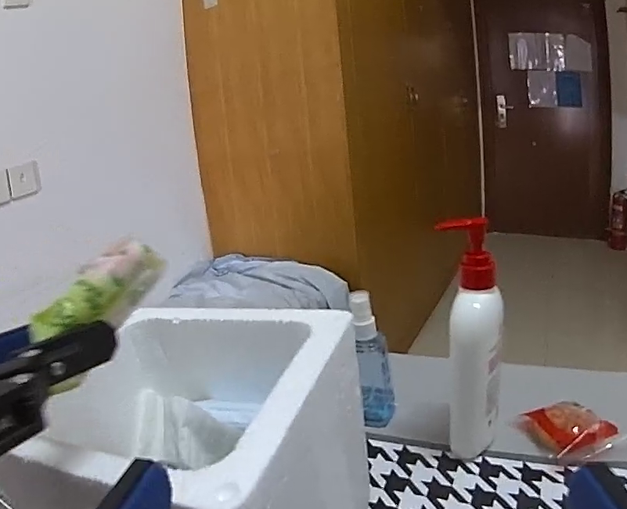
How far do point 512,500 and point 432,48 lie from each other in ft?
7.859

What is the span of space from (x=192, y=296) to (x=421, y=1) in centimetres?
174.1

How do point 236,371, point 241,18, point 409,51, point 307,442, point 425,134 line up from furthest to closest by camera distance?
point 425,134 → point 409,51 → point 241,18 → point 236,371 → point 307,442

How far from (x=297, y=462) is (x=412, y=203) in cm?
191.3

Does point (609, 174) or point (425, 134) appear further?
point (609, 174)

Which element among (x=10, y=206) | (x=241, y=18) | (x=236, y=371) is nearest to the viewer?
(x=236, y=371)

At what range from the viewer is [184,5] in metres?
1.539

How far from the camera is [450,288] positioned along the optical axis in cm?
272.2

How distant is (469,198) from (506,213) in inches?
25.34

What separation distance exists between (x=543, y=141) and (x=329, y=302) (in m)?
2.757

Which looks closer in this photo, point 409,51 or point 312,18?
point 312,18

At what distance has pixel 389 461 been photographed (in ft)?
1.244

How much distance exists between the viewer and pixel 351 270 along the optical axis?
61.42 inches

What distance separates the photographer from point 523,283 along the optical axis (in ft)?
8.768

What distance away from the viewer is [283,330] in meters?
0.301

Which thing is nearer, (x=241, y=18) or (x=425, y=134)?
(x=241, y=18)

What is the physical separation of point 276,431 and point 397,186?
1740 mm

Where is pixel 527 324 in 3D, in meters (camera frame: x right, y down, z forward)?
(1.049, 0.328, 2.170)

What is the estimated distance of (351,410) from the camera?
285mm

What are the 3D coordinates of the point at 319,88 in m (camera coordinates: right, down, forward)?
(0.010, -0.512, 1.419)

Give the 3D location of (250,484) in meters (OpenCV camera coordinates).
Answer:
(-0.025, 0.083, 0.160)

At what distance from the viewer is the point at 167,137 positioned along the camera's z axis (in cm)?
156.2

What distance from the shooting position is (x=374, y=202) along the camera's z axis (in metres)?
1.644
